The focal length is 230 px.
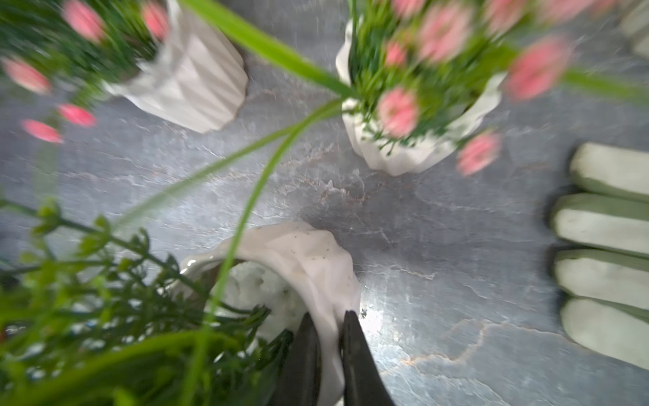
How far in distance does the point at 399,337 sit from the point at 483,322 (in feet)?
0.212

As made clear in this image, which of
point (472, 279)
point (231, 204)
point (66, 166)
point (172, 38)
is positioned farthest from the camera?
point (66, 166)

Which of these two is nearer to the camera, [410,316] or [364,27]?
[364,27]

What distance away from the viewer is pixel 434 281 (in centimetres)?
18.5

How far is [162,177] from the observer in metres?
0.246

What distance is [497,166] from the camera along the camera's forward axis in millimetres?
179

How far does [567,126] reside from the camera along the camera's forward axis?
17.1cm

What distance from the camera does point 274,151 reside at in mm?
218

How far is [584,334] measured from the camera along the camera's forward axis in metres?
0.155

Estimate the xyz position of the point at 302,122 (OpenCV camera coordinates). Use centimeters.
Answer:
(-2.2, -6.5, 21.4)

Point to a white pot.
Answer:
[309,267]

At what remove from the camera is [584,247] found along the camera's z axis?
162 millimetres

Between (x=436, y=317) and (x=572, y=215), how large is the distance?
11.6cm

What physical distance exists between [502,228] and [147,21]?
281mm

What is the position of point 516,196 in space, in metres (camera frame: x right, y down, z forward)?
(0.147, -0.001, 0.176)

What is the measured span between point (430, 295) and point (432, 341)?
34 mm

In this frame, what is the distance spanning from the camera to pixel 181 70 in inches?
6.48

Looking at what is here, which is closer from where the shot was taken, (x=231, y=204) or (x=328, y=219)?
(x=328, y=219)
